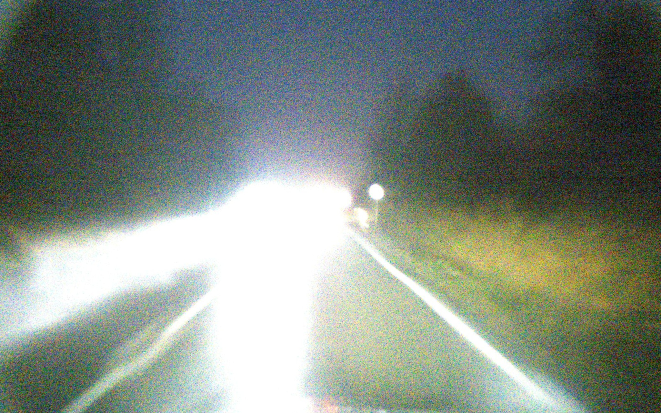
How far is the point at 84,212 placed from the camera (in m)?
24.3

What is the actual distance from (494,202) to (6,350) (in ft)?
71.9

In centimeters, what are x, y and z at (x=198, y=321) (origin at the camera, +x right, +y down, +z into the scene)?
(-175, 145, 743)

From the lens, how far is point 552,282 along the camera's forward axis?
36.7 feet

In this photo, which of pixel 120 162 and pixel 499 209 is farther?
pixel 120 162

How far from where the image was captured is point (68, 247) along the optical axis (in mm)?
18813

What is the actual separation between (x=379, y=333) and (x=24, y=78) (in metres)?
25.7

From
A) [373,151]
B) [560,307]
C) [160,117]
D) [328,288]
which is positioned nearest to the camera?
[560,307]

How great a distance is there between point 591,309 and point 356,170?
27767 millimetres

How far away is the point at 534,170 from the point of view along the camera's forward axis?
20025 mm

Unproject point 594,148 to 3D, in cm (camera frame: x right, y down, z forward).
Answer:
(921, -193, 1932)

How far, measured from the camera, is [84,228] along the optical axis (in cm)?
2306

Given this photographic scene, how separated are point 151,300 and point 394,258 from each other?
9781 mm

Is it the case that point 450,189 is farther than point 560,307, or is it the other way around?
point 450,189

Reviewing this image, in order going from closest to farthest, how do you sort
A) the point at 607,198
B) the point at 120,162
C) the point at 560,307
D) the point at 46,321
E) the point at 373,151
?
1. the point at 46,321
2. the point at 560,307
3. the point at 607,198
4. the point at 120,162
5. the point at 373,151

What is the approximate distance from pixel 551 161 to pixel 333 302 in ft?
44.2

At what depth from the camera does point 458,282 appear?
1183 cm

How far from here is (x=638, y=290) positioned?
872 centimetres

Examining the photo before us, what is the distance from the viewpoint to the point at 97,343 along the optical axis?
6208mm

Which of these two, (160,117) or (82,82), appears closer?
(82,82)

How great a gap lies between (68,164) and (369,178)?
716 inches

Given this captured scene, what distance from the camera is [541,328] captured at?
24.3ft

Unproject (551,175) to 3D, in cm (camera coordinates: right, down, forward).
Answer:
(779, -103, 1955)
